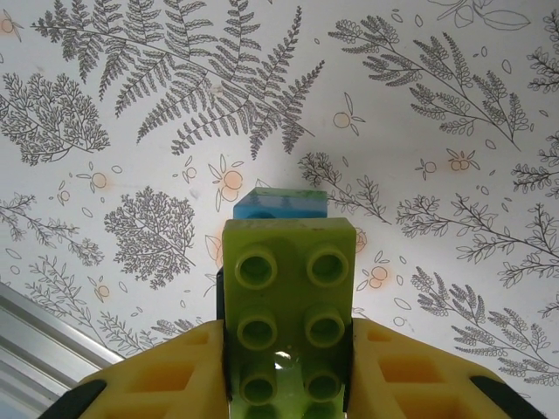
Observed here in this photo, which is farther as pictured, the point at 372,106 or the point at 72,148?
the point at 72,148

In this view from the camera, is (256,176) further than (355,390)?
Yes

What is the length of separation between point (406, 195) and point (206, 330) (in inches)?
5.31

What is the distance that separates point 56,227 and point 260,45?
0.544ft

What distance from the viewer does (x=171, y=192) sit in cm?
19.7

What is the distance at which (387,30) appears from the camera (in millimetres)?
165

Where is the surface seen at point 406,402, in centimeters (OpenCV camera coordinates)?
(2.1, 3.3, 5.8)

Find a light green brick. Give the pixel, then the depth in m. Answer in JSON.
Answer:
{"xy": [289, 297], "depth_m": 0.085}

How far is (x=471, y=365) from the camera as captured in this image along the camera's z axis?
2.60 inches

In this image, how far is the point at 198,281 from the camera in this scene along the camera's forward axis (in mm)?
208

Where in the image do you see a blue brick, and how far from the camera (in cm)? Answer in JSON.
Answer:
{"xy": [280, 202], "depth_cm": 13.9}

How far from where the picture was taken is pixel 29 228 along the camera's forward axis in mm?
214

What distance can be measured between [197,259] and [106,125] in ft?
0.30

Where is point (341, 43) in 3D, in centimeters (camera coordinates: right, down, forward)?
(2.9, -8.3, 16.9)

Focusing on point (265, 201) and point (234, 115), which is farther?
point (234, 115)

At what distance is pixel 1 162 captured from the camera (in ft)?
0.68

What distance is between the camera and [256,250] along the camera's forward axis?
0.08 metres

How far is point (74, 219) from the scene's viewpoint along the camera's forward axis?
0.685 ft

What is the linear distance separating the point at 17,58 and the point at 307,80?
16.4 cm
